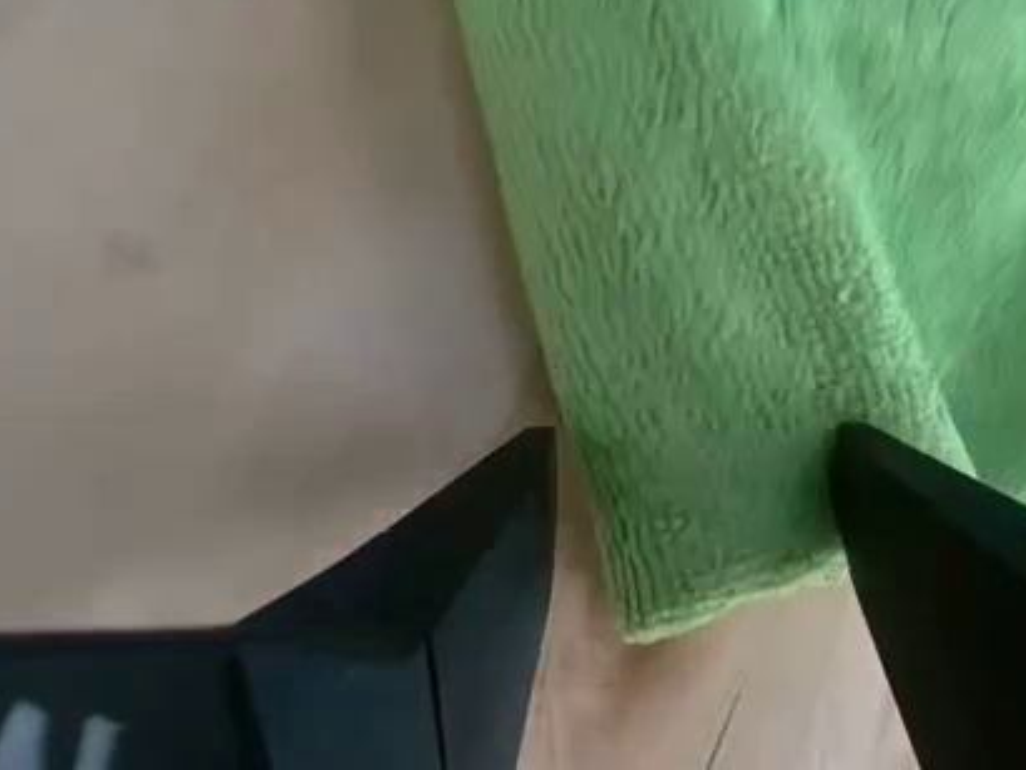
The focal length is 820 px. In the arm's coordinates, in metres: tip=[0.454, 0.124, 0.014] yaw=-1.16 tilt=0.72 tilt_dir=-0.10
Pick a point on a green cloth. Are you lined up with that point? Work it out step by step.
Green cloth: at (824, 252)
Where the gripper would land if lowered vertically: (698, 460)
Error right in the picture ≈ 0.016 m
Error up in the picture ≈ 0.028 m
Picture right, in the arm's axes = (cos(yaw), sin(yaw)) = (cos(-1.16), sin(-1.16)) = (0.399, -0.917)
Picture up, in the arm's axes = (-sin(yaw), cos(yaw)) = (0.917, 0.399)
Move = error right * picture right + error up * picture up = 0.016 * (0.399, -0.917) + 0.028 * (0.917, 0.399) = (0.032, -0.003) m
New position = tip + move = (0.454, 0.124) + (0.032, -0.003) = (0.486, 0.121) m
Distance to move = sqrt(0.032^2 + (-0.003)^2) = 0.032 m
Lined up (within 0.02 m)? 0.032 >= 0.02, so no
